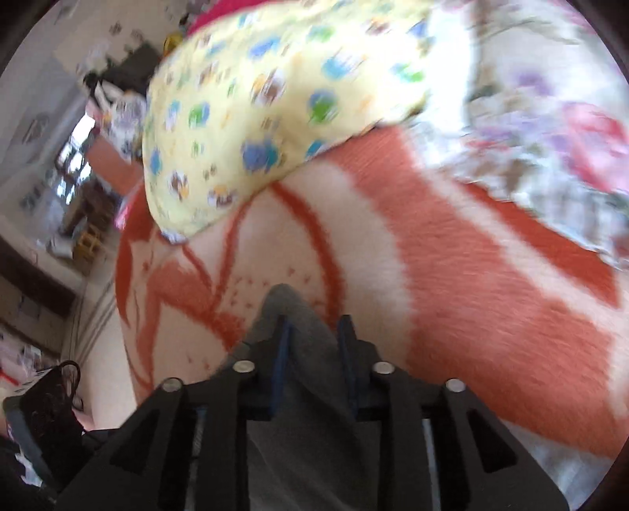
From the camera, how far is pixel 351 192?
0.626 feet

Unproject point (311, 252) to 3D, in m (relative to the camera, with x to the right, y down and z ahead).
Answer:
(-0.001, -0.004, 0.195)

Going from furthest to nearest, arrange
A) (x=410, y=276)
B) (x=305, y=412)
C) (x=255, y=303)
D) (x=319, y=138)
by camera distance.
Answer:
(x=255, y=303), (x=319, y=138), (x=410, y=276), (x=305, y=412)

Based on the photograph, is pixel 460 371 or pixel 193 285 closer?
pixel 460 371

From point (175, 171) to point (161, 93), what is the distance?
13.4 cm

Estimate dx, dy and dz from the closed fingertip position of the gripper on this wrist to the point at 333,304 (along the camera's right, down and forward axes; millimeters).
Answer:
(14, -4, 40)

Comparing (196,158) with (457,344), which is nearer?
(457,344)

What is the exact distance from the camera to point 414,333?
0.132 m

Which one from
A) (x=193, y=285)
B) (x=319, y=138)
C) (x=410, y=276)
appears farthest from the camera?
(x=193, y=285)

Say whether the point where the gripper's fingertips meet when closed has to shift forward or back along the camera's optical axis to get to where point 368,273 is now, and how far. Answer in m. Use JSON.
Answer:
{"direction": "forward", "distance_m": 0.036}

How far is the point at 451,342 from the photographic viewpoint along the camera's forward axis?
11.8 cm

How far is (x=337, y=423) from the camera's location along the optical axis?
0.314 feet

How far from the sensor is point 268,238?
20.9 cm

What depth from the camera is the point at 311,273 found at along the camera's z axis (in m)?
0.188

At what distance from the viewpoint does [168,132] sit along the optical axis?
7.17 inches

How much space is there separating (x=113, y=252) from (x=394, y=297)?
3045 mm

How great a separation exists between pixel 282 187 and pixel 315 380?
160 millimetres

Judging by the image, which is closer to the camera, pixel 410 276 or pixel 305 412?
pixel 305 412

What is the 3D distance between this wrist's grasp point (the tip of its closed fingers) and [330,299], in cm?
4.6

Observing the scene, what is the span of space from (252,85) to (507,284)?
0.229 metres

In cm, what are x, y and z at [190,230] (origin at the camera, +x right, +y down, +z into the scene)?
(-12.6, -2.9, 22.5)

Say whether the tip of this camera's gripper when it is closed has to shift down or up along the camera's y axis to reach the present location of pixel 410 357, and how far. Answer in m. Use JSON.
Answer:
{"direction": "down", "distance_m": 0.023}

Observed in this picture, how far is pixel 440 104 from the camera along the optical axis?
13.7 cm

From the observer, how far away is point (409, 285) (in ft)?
0.480

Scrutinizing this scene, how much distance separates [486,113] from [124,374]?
5.700ft

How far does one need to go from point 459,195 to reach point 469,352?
0.366 ft

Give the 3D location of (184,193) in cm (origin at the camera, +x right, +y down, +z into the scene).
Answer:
(-12.0, -6.0, 19.8)
